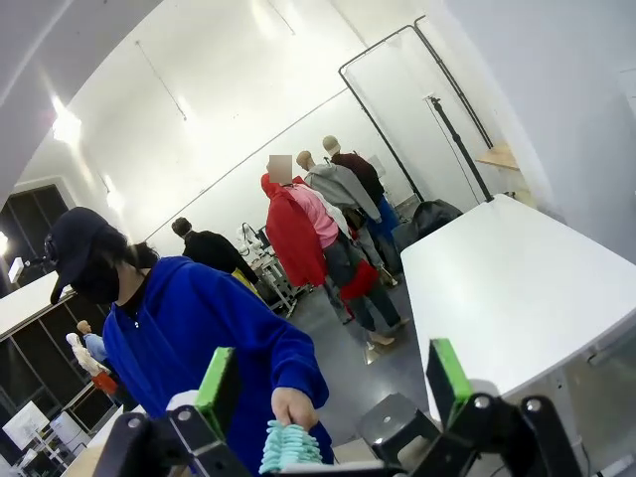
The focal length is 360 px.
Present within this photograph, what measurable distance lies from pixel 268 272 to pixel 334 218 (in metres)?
2.667

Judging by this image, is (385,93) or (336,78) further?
(336,78)

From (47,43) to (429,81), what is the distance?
3.660 metres

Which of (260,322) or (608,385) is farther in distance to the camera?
(608,385)

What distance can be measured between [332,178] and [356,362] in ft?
5.423

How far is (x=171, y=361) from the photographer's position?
0.756 meters

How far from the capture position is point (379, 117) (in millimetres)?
3536

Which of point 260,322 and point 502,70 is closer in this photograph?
point 260,322

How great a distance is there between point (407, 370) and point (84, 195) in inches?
229.07

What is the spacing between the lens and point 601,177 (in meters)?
1.085

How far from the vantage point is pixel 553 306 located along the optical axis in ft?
2.322

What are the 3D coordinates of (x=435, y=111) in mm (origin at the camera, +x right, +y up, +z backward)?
(554, 638, -1547)

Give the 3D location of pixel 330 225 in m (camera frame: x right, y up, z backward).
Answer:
(0.083, 0.151, -2.484)

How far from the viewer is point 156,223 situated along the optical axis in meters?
5.252

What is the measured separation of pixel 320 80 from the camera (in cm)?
429.8

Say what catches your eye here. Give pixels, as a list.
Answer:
- duster (289, 450)

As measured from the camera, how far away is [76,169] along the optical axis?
509.9 centimetres

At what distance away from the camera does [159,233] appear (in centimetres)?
527.5
